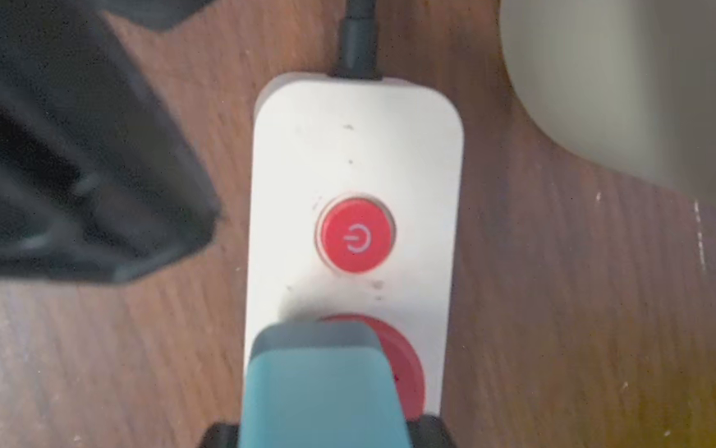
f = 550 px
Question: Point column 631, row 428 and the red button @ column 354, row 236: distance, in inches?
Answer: 4.7 in

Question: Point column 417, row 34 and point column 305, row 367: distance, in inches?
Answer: 3.5 in

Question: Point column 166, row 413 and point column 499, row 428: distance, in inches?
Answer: 3.8 in

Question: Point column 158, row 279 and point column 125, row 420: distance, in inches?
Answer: 1.5 in

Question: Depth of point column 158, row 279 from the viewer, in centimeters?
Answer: 14.5 cm

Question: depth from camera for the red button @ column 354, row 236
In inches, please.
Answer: 4.9 in

